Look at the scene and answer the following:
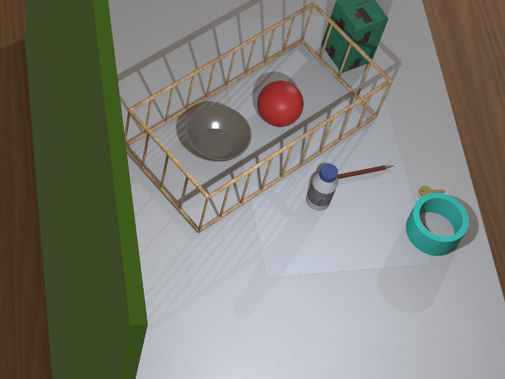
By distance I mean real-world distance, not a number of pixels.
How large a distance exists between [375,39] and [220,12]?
0.297 metres

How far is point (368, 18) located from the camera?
7.838 feet

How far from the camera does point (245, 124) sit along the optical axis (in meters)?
2.339

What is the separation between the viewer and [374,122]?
2.430 meters

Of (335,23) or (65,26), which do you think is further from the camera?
(335,23)

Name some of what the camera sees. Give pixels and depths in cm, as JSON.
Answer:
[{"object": "bowl", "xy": [218, 133], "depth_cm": 235.6}, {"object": "box", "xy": [358, 28], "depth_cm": 237.2}]

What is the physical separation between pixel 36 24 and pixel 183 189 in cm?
77.4

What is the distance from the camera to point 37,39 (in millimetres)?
2805

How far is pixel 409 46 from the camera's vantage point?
2540 millimetres

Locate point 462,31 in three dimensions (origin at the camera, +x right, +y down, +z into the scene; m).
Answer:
(0.544, -0.408, 3.485)

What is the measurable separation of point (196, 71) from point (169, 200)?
0.223 meters

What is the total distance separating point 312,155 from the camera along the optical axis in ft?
7.740

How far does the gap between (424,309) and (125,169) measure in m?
0.797

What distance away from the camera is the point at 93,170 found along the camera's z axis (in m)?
1.821

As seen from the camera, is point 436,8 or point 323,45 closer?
point 323,45

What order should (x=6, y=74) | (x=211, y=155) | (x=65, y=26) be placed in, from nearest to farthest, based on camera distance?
(x=65, y=26) → (x=211, y=155) → (x=6, y=74)

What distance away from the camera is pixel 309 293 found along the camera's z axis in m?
2.221

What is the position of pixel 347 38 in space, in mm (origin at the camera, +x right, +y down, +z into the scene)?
(168, -267, 2376)
